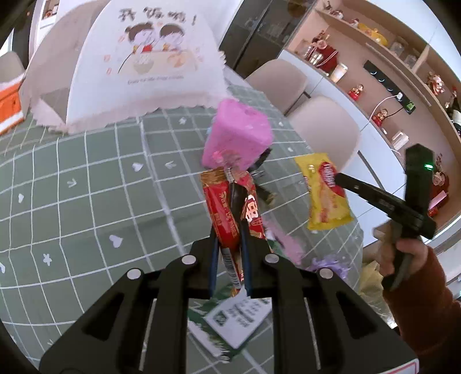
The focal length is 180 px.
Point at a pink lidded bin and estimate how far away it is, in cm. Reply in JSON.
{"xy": [236, 141], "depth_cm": 21.9}
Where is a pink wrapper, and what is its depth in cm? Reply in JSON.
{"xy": [285, 241], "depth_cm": 25.6}
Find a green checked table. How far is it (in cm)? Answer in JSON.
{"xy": [86, 172], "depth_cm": 18.1}
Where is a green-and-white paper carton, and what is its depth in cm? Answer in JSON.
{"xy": [236, 319], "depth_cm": 14.0}
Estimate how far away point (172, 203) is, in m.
0.22
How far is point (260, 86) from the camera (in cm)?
101.7
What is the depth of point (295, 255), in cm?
25.0
